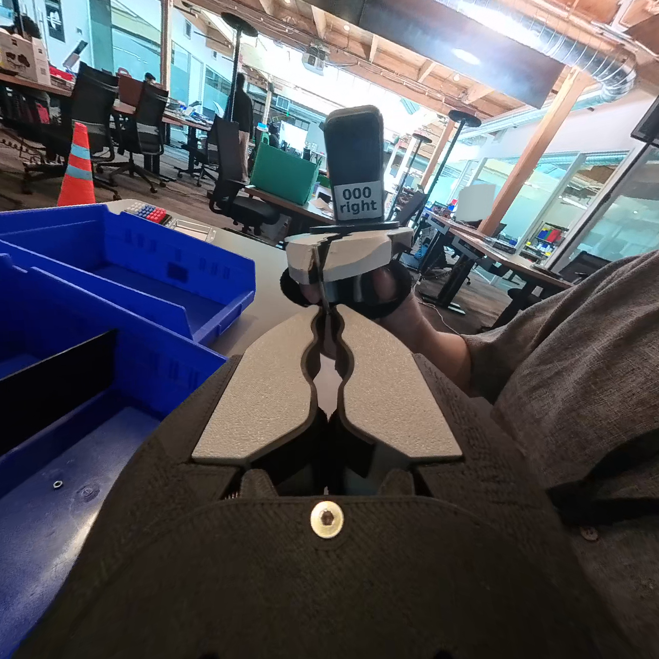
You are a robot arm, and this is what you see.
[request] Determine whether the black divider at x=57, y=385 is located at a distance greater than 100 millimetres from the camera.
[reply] Yes
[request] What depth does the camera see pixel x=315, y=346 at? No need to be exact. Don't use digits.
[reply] Ninety-nine millimetres
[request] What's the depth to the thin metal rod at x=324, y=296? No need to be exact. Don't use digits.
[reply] One hundred thirty-four millimetres
